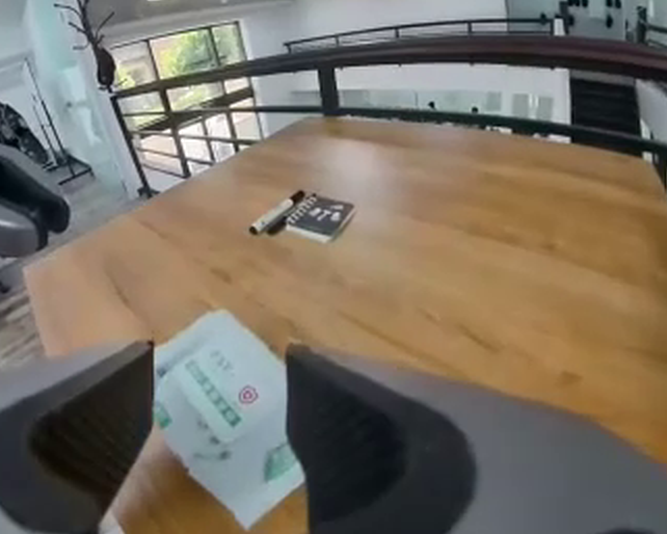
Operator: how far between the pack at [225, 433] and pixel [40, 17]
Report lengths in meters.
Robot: 3.47
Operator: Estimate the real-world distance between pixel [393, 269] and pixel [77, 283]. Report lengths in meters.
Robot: 0.51
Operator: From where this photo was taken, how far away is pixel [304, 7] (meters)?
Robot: 5.22
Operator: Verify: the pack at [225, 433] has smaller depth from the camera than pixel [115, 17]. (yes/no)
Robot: Yes
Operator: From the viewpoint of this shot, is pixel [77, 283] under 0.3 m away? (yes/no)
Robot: No
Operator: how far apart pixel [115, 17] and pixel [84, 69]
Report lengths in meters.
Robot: 3.04
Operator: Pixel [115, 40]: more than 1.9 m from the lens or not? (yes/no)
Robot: Yes
